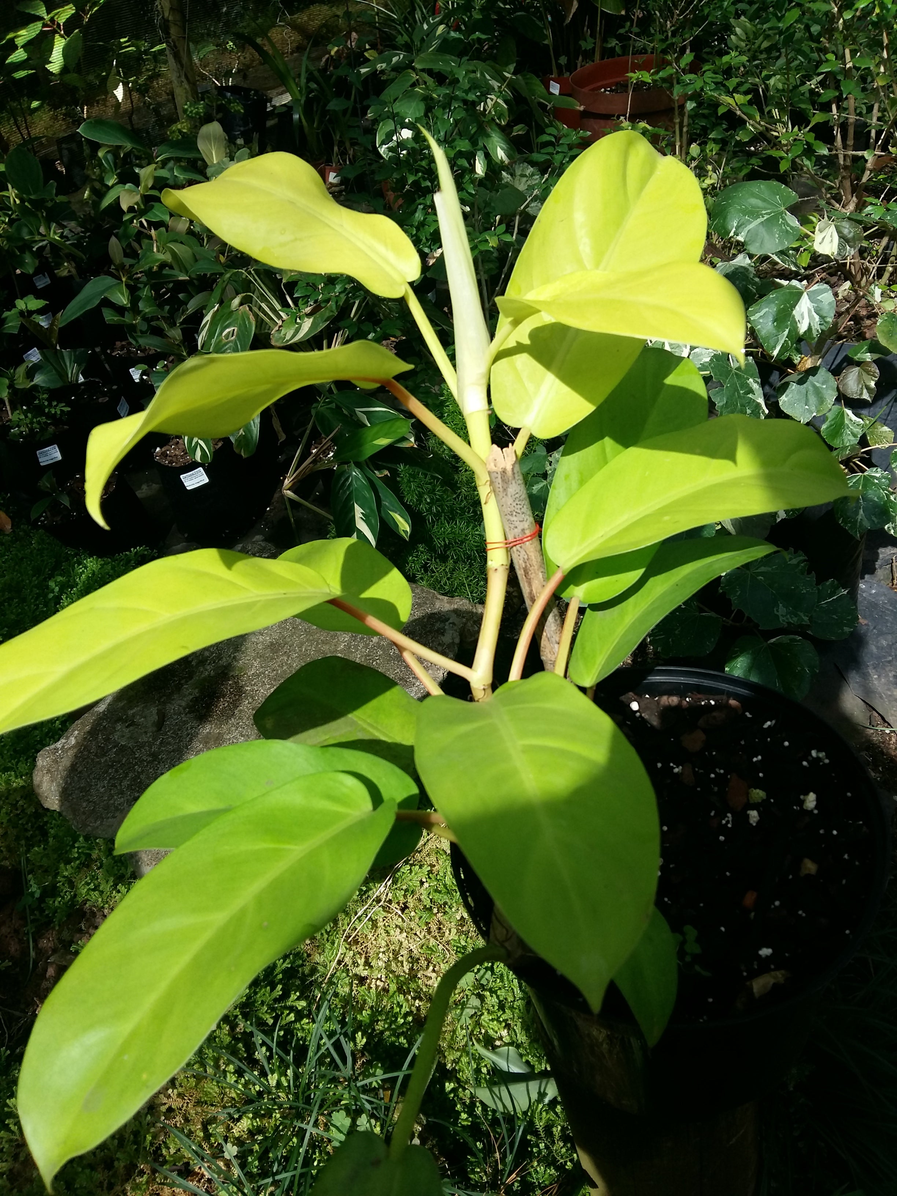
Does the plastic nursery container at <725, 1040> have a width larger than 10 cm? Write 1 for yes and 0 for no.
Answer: 1
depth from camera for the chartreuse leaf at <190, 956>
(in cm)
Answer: ~51.7 cm
